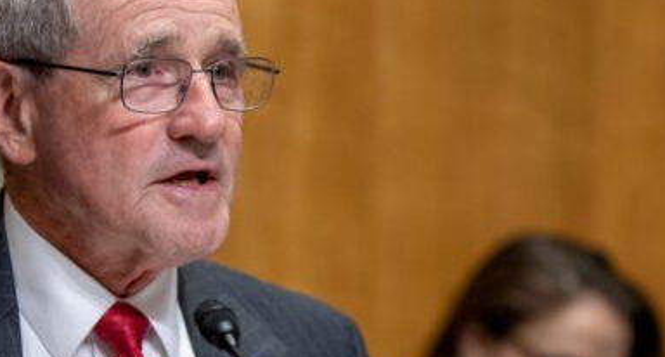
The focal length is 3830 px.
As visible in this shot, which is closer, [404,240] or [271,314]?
[271,314]

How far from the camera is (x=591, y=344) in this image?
8.13 m

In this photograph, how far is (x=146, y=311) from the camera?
4974mm

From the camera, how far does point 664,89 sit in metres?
9.79

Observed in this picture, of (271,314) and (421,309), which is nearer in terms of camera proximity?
(271,314)

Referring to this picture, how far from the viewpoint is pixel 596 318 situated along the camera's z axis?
322 inches

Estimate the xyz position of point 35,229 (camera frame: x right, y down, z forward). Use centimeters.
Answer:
(-39, 7, 505)

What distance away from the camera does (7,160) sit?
5077 millimetres

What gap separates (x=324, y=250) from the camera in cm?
863

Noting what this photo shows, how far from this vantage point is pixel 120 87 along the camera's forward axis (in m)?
4.81

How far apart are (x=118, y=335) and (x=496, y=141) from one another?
450cm

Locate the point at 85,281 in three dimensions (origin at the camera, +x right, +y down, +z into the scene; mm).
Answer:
(-315, 131, 4879)

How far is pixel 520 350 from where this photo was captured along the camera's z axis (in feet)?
26.5

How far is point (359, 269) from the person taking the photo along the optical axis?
28.7ft

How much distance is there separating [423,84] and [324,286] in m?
0.63

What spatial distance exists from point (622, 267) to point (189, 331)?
4.56 m

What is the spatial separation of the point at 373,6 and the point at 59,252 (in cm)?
389

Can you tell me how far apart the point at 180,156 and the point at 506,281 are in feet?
11.8

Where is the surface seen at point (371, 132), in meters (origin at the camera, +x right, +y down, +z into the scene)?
(0.09, -0.11, 8.81)

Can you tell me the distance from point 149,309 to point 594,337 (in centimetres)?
327

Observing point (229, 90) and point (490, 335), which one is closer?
point (229, 90)
